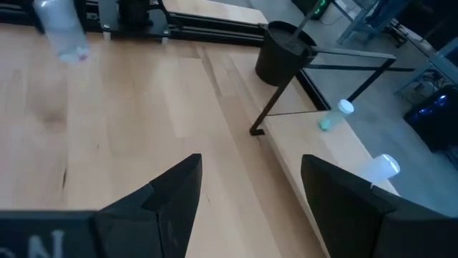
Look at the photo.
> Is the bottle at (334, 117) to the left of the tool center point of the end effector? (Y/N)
N.
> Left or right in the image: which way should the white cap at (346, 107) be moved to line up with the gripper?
Left.
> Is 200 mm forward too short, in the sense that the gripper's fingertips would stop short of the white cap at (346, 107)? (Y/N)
Y.
